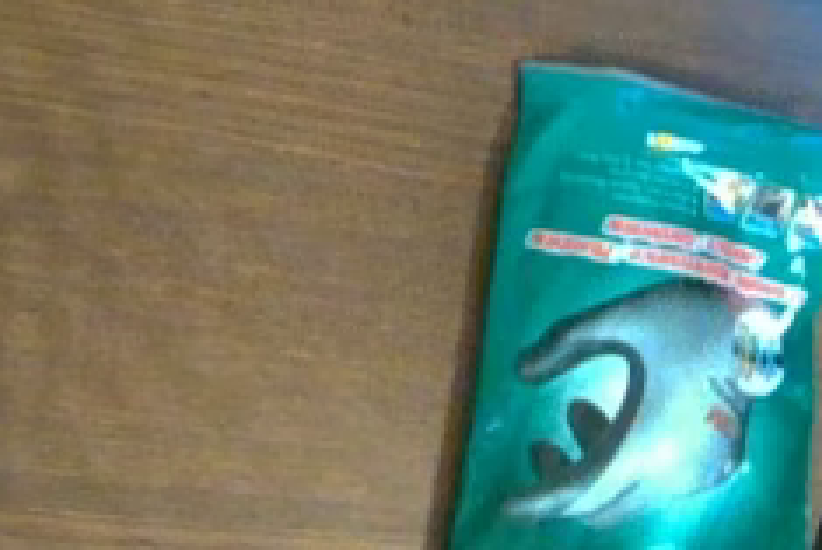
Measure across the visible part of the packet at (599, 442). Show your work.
Real size ≈ 12.6 cm
Endpoints: (474, 422), (805, 477)
Size in the image = √((805 − 474)² + (477 − 422)²) = 336 px
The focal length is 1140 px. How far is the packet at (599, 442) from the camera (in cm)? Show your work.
Distance from the camera = focal length × real size ÷ size in the image = 1140 × 12.6 ÷ 336 = 42.8 cm
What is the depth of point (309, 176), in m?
0.448
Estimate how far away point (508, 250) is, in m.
0.440
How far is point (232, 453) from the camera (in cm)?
42.9
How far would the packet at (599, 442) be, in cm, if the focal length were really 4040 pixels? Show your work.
Distance from the camera = focal length × real size ÷ size in the image = 4040 × 12.6 ÷ 336 = 151.5 cm
